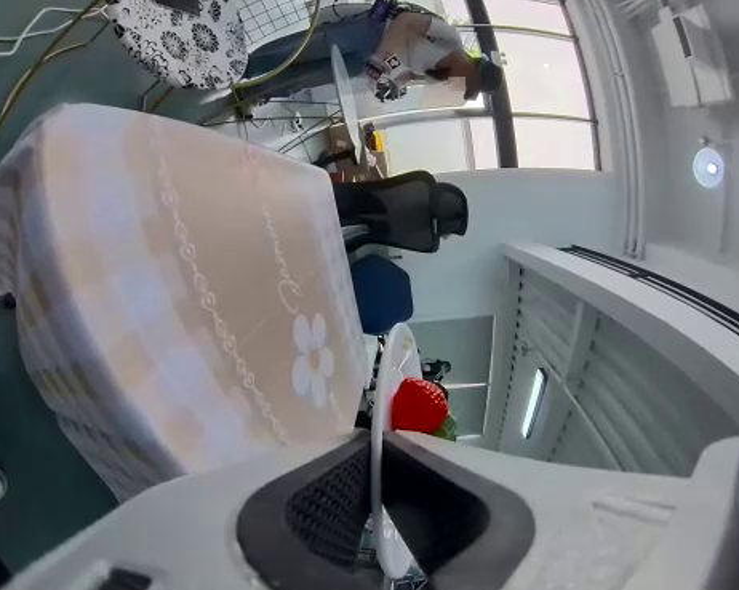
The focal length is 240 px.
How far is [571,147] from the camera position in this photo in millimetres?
3198

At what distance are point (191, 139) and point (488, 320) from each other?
478.3 cm

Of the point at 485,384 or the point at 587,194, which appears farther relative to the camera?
the point at 485,384

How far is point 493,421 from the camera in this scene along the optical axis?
5.010m

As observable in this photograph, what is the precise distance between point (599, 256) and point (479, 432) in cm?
481.9

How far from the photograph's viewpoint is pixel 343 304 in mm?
637

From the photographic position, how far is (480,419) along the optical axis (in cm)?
506.1

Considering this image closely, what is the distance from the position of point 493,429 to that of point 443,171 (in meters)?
5.903

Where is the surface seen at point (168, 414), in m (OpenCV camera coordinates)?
(-0.157, 0.090, 0.143)

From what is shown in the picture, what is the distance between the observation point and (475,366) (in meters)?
4.650

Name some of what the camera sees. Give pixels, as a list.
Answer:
- strawberry (419, 403)

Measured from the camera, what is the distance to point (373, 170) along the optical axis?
3.062 metres

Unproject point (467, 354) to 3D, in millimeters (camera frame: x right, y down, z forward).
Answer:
(2000, 1189, 4576)

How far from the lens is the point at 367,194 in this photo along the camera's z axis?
117.8 centimetres

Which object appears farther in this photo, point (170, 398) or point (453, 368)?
point (453, 368)

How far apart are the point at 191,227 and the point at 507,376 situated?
561.3cm

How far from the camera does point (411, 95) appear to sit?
8.187ft

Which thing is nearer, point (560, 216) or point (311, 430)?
point (311, 430)
